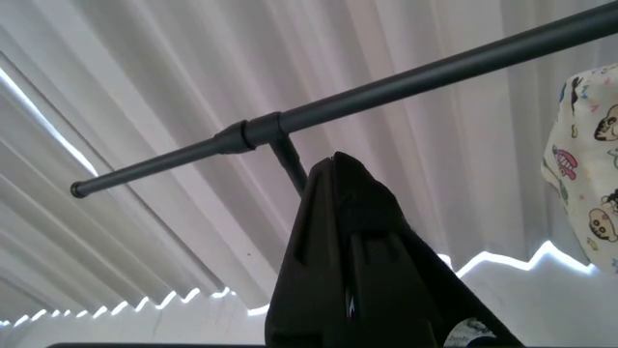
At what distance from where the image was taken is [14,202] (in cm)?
126.4

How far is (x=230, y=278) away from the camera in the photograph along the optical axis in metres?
1.429

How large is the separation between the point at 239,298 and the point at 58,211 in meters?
0.862

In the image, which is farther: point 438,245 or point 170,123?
point 438,245

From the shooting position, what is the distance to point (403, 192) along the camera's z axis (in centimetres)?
107.8

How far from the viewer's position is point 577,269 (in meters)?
1.063

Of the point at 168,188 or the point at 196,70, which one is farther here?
the point at 168,188

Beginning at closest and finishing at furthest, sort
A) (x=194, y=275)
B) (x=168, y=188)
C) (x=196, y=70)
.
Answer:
(x=196, y=70) < (x=168, y=188) < (x=194, y=275)

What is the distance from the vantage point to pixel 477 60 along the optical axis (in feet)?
0.783

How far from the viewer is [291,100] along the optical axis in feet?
2.887

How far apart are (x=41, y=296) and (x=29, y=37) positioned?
1.642 metres

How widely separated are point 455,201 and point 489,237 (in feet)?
0.874

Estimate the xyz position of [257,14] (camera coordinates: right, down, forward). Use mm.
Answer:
(-123, -386, 741)

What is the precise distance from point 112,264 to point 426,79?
1.758m

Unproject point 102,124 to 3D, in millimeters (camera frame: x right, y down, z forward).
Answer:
(-651, -166, 980)

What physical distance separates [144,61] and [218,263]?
35.55 inches

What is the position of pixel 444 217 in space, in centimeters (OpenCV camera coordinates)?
(48.1, 14.3, 112.1)

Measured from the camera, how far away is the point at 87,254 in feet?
4.912

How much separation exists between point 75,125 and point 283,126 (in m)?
1.022

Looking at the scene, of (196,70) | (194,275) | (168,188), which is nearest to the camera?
(196,70)

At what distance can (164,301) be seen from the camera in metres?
1.687

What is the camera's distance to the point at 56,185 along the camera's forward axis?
1.193 m
